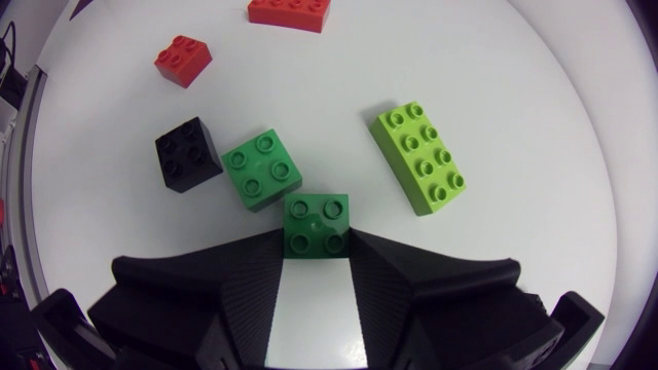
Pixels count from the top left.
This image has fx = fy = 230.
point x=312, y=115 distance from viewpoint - 0.144 m.
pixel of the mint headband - Not in view.
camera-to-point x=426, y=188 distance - 0.118 m.
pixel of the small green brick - x=261, y=168
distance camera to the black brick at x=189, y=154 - 0.110 m.
